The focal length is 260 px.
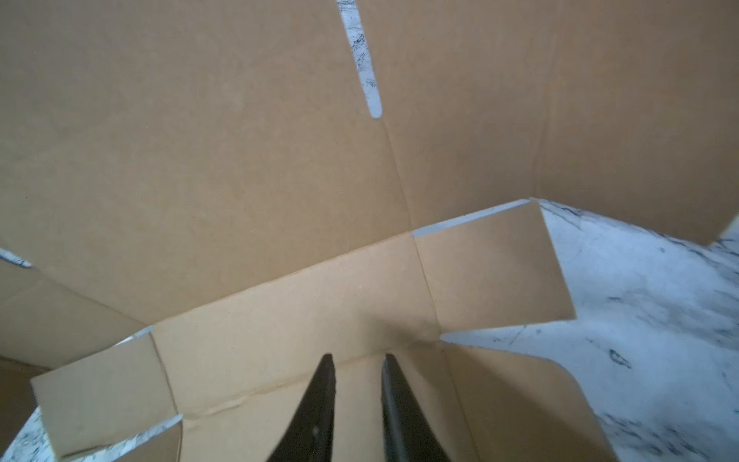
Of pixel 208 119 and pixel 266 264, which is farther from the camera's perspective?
pixel 266 264

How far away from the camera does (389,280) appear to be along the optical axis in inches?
4.91

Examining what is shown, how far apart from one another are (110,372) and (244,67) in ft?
0.54

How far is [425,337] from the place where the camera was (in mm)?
126

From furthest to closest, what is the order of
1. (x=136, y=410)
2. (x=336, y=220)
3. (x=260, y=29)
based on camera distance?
1. (x=136, y=410)
2. (x=336, y=220)
3. (x=260, y=29)

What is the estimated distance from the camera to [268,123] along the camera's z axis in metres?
0.07

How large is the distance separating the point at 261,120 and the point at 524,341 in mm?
154

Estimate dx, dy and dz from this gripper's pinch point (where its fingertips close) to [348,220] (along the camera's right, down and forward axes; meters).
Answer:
(-0.003, -0.051, 0.014)

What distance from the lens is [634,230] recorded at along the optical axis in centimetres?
15.2

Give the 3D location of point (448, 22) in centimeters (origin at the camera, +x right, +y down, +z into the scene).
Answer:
(2.3, -4.7, 6.5)

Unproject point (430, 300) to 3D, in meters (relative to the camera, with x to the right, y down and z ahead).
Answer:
(0.034, 0.035, 0.123)

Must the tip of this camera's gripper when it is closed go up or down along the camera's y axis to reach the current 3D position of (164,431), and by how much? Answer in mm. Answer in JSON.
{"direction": "down", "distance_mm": 51}

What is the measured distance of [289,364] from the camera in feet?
0.43

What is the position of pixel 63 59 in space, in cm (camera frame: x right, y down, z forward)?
(-6.9, -3.5, 6.0)

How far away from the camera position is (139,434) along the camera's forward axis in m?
0.13

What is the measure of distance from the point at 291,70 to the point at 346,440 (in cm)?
13.8

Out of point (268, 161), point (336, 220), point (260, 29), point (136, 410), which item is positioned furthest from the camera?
point (136, 410)

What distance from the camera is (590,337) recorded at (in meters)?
0.13

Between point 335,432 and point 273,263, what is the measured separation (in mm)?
78

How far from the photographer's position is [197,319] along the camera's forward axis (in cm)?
13.6

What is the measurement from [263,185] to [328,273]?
55 millimetres

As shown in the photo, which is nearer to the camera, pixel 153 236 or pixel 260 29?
pixel 260 29

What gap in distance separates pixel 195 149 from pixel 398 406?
89 millimetres

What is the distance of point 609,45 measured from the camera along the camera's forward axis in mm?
62

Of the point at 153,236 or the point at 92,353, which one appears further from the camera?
the point at 92,353

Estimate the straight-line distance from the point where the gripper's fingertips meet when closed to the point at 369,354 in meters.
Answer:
0.04

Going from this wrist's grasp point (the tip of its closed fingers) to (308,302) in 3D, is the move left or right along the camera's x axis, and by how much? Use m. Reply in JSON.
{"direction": "left", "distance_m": 0.024}
